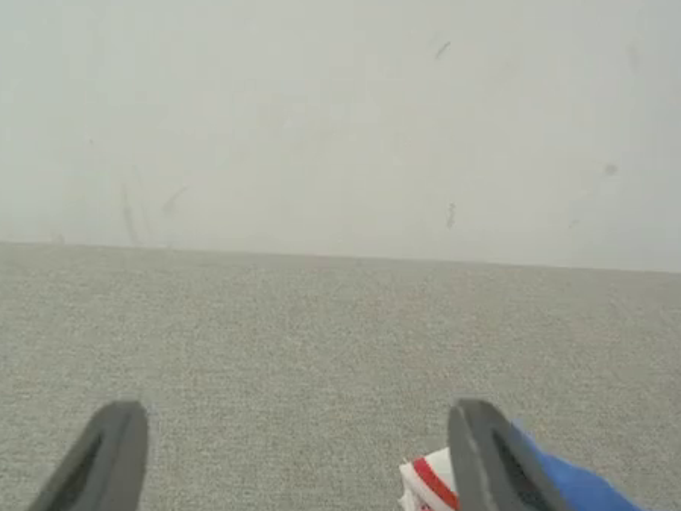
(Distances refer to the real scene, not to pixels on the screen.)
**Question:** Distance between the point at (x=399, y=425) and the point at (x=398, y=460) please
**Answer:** Around 2.3 cm.

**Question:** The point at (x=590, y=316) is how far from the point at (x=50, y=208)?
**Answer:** Around 43.1 cm.

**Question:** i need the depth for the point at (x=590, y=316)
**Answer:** Around 43.4 cm.

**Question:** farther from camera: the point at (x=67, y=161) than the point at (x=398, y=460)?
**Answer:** Yes.

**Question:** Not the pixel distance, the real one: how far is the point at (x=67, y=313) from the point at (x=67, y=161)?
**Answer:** Around 24.7 cm.

